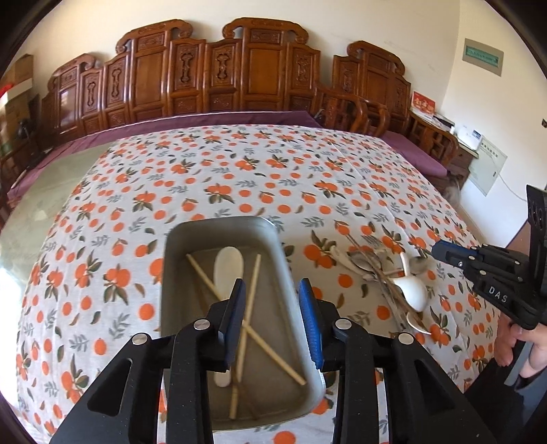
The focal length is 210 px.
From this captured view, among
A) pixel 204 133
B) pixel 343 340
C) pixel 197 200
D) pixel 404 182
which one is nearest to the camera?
pixel 343 340

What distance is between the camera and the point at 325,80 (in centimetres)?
109.4

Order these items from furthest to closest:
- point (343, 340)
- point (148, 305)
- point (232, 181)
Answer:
point (232, 181), point (148, 305), point (343, 340)

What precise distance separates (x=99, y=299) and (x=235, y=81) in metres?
1.257

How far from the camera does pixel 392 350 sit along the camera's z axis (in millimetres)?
63

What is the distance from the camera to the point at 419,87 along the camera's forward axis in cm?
111.1

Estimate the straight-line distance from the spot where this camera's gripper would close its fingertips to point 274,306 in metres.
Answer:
0.106

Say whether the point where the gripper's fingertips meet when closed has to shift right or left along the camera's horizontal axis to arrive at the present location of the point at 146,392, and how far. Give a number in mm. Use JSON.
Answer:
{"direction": "left", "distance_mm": 41}

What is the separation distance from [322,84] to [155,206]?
4.256 ft

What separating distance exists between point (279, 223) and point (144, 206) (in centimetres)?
23.5

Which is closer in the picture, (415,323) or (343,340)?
(343,340)

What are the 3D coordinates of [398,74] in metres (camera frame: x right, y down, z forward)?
(0.945, -1.198, 1.035)

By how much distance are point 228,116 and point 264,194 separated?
2.853 ft

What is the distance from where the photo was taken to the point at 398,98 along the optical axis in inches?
45.54

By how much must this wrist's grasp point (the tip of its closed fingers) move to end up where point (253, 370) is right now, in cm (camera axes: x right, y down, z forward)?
(-1.9, 10.0, 4.4)

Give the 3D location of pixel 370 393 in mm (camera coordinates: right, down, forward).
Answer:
(28, 47, 43)

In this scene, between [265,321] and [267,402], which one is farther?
[265,321]

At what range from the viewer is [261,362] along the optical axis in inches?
7.11

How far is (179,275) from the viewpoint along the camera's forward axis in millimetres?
225

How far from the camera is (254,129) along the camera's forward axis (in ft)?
1.905

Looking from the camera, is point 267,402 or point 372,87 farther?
point 372,87

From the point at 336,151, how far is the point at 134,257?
541 millimetres

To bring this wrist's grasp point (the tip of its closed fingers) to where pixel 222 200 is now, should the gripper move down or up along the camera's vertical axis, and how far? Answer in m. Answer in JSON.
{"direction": "up", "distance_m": 0.087}

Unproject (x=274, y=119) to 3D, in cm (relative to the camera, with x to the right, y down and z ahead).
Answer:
(0.6, -59.3, 99.5)

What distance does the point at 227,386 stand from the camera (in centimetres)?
15.7

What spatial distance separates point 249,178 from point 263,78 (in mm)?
1019

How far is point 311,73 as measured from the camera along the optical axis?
1026 millimetres
